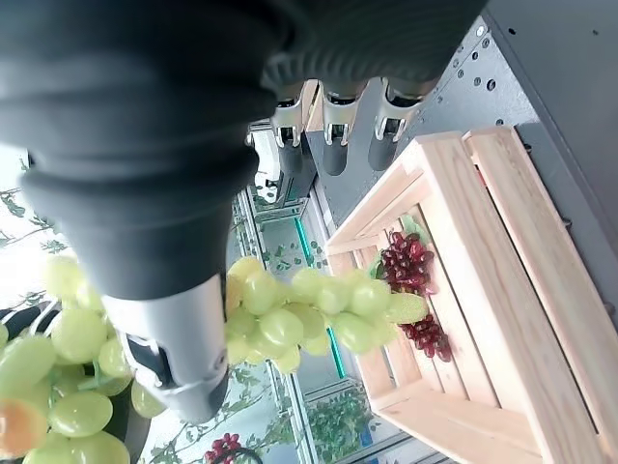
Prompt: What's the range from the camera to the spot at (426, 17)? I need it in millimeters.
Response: 70 mm

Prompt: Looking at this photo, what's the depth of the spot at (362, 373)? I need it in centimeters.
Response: 65.3 cm

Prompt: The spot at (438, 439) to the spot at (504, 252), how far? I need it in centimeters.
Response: 28.8 cm

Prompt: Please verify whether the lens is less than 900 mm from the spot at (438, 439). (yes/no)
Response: Yes

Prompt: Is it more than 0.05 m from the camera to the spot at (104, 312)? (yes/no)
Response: Yes

